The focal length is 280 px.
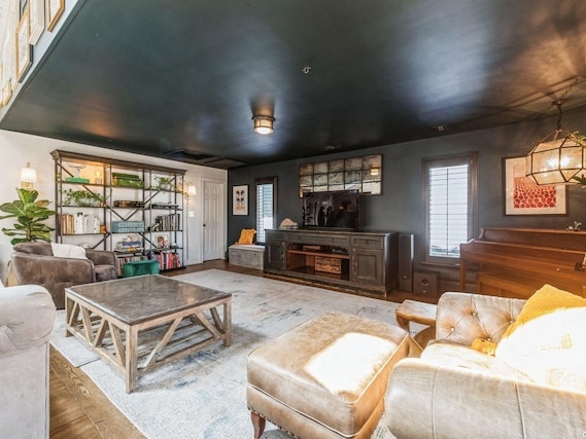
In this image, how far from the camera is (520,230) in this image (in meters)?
3.19

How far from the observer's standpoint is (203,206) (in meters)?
7.00

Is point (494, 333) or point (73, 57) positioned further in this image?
point (73, 57)

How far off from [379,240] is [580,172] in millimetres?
2278

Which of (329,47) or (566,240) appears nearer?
(329,47)

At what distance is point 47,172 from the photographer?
468 cm

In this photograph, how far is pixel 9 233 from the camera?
13.7 feet

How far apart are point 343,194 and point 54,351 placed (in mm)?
4200

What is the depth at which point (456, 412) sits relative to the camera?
2.46 ft

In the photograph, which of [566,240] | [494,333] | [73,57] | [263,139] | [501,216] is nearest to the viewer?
[494,333]

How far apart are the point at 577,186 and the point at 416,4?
3.22 m

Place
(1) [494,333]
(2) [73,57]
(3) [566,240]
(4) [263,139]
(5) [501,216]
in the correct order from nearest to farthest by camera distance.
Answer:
(1) [494,333], (2) [73,57], (3) [566,240], (5) [501,216], (4) [263,139]

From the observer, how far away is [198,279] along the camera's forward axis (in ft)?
16.7

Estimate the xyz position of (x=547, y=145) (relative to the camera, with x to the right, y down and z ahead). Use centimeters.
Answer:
(244, -71, 264)

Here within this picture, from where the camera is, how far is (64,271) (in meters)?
3.49

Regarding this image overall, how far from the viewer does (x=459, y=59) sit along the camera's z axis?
7.01ft

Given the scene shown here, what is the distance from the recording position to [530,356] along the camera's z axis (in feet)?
3.92

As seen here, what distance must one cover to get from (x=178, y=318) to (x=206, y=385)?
0.52 m

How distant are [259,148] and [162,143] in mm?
1697

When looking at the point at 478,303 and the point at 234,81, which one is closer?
the point at 478,303

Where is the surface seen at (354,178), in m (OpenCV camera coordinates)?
(1.14, -0.76, 5.11)

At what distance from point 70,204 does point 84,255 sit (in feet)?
4.57

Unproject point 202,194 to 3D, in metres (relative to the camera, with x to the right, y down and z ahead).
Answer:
(-2.25, -0.62, 6.95)
